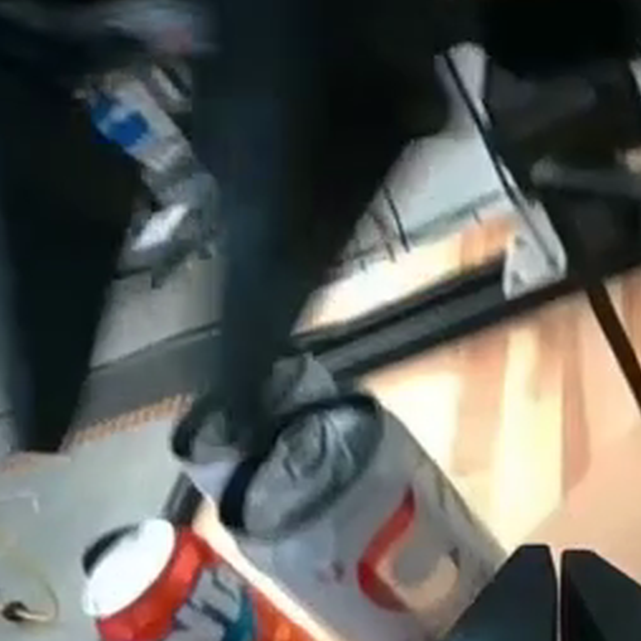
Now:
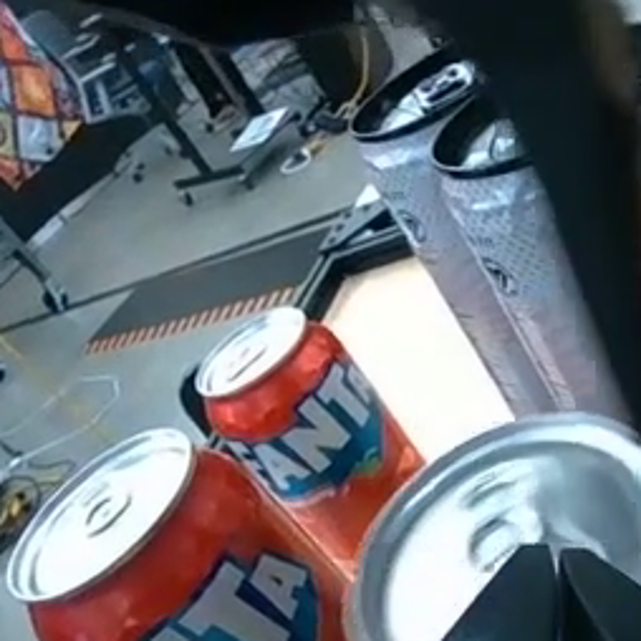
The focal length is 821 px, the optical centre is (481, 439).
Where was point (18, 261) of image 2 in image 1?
out of view
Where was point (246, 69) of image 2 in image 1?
[142, 169]
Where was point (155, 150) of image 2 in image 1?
hidden
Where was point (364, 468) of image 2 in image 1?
out of view
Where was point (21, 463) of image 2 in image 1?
out of view
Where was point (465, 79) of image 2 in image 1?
hidden
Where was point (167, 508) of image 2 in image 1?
out of view
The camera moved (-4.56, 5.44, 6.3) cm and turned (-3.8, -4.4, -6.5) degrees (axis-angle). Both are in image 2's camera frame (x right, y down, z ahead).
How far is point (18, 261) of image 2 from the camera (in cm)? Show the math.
Same point in image 1: out of view, so can't triangulate
Estimated depth: about 416.2 cm
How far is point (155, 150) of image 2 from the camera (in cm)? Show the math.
Same point in image 1: hidden, so can't triangulate
Estimated depth: about 507.4 cm
